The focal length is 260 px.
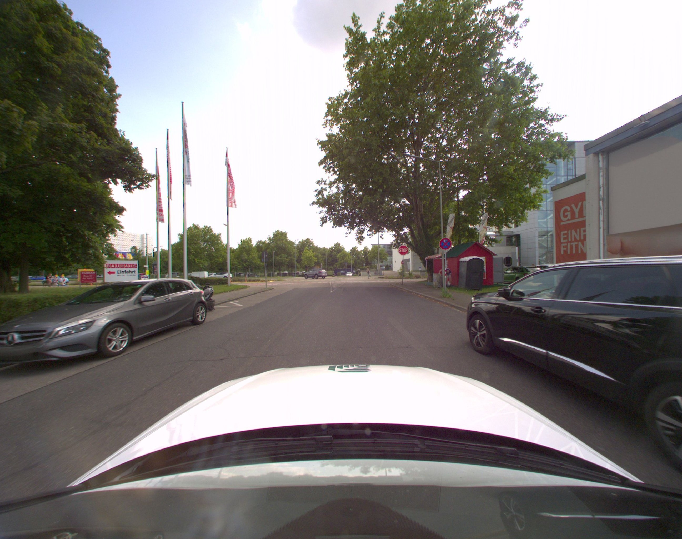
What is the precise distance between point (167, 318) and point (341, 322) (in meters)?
4.36

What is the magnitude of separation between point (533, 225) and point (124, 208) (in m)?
66.9

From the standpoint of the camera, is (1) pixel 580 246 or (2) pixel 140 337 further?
(1) pixel 580 246

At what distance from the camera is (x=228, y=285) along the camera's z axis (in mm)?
21960

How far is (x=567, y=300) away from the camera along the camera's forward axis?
298 centimetres

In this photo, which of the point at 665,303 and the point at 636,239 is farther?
the point at 636,239

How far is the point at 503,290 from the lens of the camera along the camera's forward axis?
4027 mm

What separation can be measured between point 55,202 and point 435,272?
83.5 feet

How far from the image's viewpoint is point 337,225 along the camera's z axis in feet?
84.3

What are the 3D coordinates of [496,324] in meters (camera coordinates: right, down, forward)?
(2.42, 0.89, 4.09)

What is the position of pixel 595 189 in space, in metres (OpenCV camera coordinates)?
(11.56, -3.59, 11.84)

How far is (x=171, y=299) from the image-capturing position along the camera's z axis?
249 inches

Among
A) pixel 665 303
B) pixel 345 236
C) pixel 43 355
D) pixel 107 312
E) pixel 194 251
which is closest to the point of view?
pixel 665 303

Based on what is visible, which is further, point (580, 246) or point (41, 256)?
point (41, 256)

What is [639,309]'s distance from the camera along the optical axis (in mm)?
2266

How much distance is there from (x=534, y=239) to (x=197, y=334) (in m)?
65.9

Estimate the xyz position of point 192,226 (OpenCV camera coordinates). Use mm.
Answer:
(-44053, -11668, 73532)

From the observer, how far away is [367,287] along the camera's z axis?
20488 mm

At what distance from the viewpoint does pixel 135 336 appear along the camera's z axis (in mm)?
5352

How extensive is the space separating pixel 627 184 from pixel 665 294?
13.0 m

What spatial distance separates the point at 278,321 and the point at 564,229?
1822 centimetres

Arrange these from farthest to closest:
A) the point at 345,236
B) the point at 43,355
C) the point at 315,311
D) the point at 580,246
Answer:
the point at 345,236
the point at 580,246
the point at 315,311
the point at 43,355

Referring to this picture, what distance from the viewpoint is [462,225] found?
24392 millimetres
